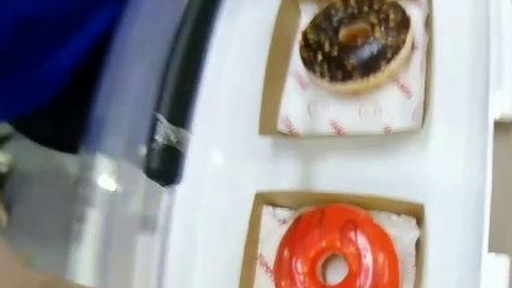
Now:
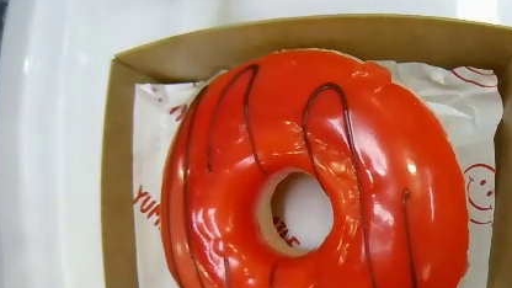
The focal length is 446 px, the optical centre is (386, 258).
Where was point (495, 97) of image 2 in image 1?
[415, 227]
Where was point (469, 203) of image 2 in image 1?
[402, 269]
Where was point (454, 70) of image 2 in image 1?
[399, 215]
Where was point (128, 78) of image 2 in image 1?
[261, 202]
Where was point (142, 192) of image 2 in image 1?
[261, 255]
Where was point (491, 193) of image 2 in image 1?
[413, 266]
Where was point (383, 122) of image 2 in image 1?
[369, 235]
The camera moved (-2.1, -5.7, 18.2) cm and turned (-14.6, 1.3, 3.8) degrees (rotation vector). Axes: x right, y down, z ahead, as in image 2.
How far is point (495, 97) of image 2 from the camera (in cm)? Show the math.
Match in image 1: (415, 227)
Lens distortion: too large to triangulate
Depth by eye: about 11.7 cm
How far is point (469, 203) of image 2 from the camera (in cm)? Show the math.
Match in image 1: (402, 269)
Lens distortion: small
With the camera's turn undone = (402, 269) rotated by (14.6, -1.3, -3.8) degrees = (389, 153)
Disparity in x = 389 - 469 = -80 px
Pixels from centre = 389 - 386 = 3 px
Depth = (focal length * move right - pixels from centre * move ahead) / disparity = (446 * (-2.1) - 3 * 18.2) / (-80) = (-936.6 - 54.6) / (-80) = -991.2 / (-80) = 12.4 cm
